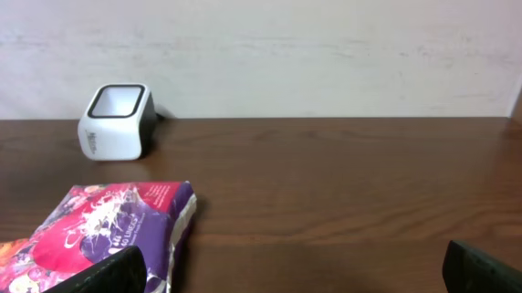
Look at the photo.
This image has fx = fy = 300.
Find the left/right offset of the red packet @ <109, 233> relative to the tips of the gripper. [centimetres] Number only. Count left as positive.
14.8
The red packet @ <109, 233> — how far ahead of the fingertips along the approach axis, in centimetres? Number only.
12.3
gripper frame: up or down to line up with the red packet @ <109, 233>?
down
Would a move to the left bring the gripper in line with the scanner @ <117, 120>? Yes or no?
Yes
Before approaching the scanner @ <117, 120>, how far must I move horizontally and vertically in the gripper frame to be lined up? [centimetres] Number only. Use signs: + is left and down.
(25.3, 5.1)
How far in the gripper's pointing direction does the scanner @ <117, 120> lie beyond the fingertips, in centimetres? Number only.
34.1
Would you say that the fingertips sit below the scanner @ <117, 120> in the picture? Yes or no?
Yes
